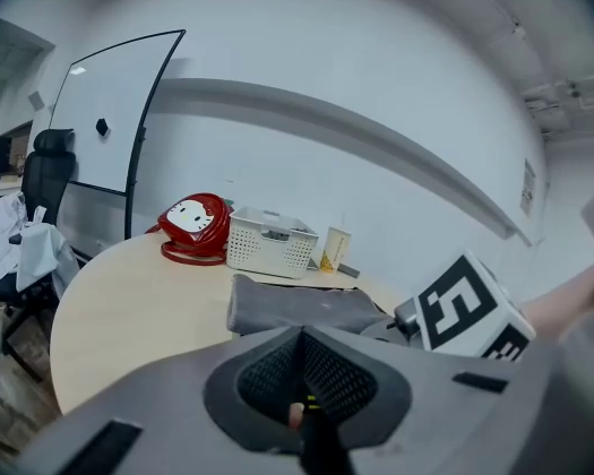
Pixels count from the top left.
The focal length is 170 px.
**Question:** Depth to the spot at (334, 222), please. No need to be exact. Tell me briefly.
**Answer:** About 39 inches from the camera.

**Question:** Give me the depth of the spot at (364, 149). No need to be exact. Tell me briefly.
**Answer:** The spot at (364, 149) sits about 35 inches away.

**Question:** I'd like to know which is nearer the camera: the spot at (163, 335) or the spot at (399, 285). Tell me briefly.
**Answer:** The spot at (163, 335) is the nearer one.

**Question:** Could you work out the distance between the spot at (334, 222) and the spot at (399, 285)? No need to be exact. Tell me briefly.
**Answer:** I get 28 inches.

**Question:** I need the actual distance from the spot at (424, 275) to the spot at (349, 372), not the on-screen one. No need to be exact. Tell me briefly.
**Answer:** ~57 inches

**Question:** Estimate the distance between the camera and the spot at (424, 275). No need to be exact. Tell me briefly.
**Answer:** It's 44 inches away.

